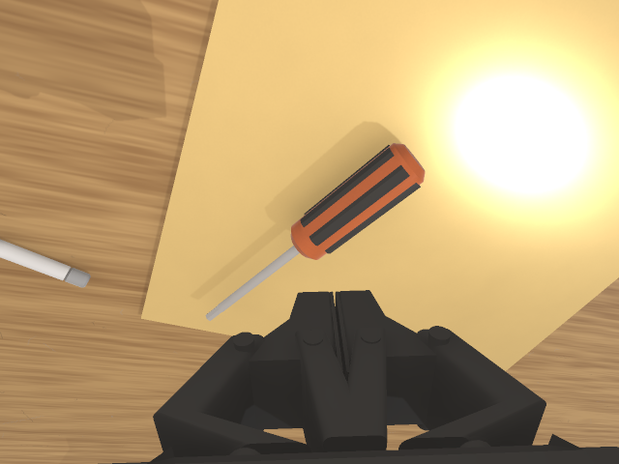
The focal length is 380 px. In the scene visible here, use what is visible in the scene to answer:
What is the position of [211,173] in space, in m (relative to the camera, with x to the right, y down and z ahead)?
(-0.043, -0.026, 0.168)

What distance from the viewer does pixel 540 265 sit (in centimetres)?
22.0

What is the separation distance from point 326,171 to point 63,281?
0.496 ft

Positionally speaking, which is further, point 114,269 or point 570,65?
point 114,269

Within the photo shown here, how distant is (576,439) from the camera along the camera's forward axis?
38.3 cm

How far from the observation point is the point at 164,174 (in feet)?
0.554

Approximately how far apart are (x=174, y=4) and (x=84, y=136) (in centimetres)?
6.5

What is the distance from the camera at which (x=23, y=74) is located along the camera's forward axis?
140 millimetres

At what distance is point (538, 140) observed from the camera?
17.1cm

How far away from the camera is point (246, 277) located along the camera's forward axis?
20.8cm

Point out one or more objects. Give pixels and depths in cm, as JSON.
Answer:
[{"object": "screwdriver", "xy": [344, 212], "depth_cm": 16.1}]

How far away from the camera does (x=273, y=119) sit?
15.5cm

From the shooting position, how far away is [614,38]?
146mm

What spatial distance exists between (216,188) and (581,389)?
0.344 meters

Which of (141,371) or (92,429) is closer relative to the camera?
(141,371)

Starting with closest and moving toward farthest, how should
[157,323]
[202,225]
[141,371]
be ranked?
[202,225], [157,323], [141,371]

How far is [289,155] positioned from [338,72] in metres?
0.039

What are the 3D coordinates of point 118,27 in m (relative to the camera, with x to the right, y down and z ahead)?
(-0.067, -0.071, 0.133)
